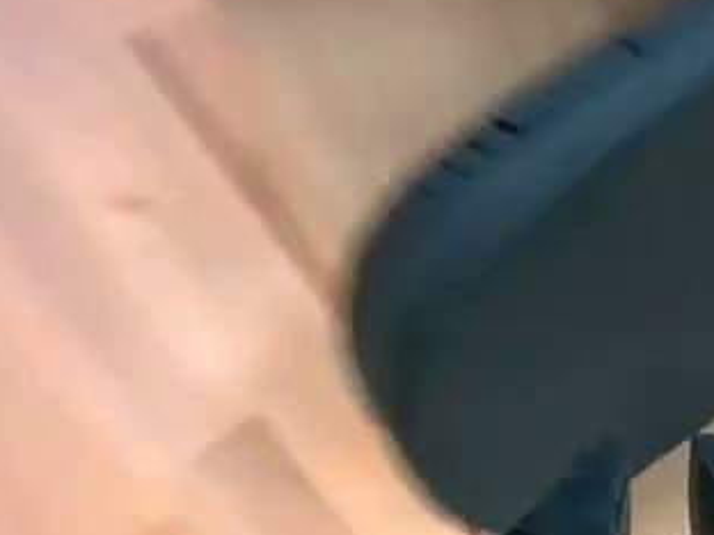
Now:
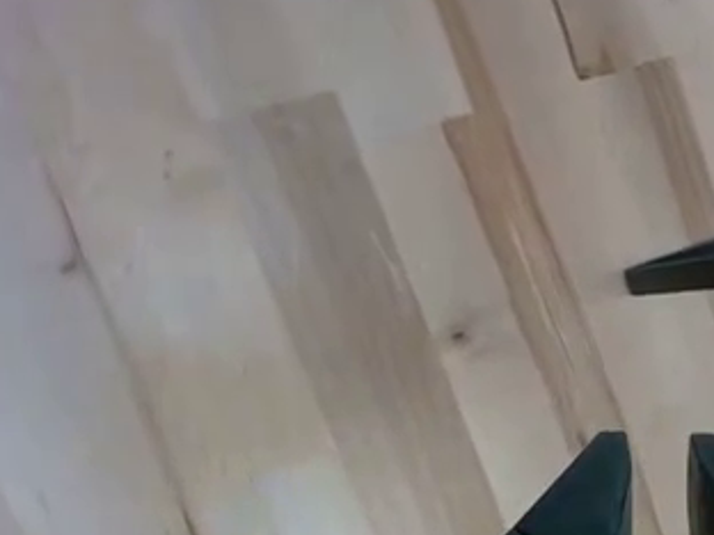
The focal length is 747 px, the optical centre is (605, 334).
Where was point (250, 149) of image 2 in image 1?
[201, 492]
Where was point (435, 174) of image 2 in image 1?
[367, 453]
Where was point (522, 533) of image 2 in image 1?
on the gripper
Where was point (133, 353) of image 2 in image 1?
out of view
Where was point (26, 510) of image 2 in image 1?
out of view
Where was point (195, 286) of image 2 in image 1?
out of view
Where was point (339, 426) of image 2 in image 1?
out of view
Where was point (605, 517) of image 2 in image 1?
on the gripper
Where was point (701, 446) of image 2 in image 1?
on the gripper
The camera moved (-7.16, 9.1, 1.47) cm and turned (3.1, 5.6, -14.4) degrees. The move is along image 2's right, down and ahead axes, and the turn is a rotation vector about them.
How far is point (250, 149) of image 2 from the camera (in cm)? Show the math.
In image 1: (201, 492)
Lens distortion: small
With the camera's turn undone = (201, 492) rotated by (-3.1, -5.6, 14.4) degrees = (62, 422)
Shift in y = 422 - 149 = 273 px
Pixels from centre = 422 - 334 = 88 px
Depth = (focal length · move down - pixels from centre · move ahead) / shift = (747 · 9.1 - 88 · 1.47) / 273 = (6797.7 - 129.36) / 273 = 6668.34 / 273 = 24.4 cm
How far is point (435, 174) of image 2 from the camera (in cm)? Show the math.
In image 1: (367, 453)
Lens distortion: small
With the camera's turn undone = (367, 453) rotated by (-3.1, -5.6, 14.4) degrees = (253, 424)
Shift in y = 424 - 174 = 250 px
Pixels from centre = 424 - 334 = 90 px
Depth = (focal length · move down - pixels from centre · move ahead) / shift = (747 · 9.1 - 90 · 1.47) / 250 = (6797.7 - 132.3) / 250 = 6665.4 / 250 = 26.7 cm
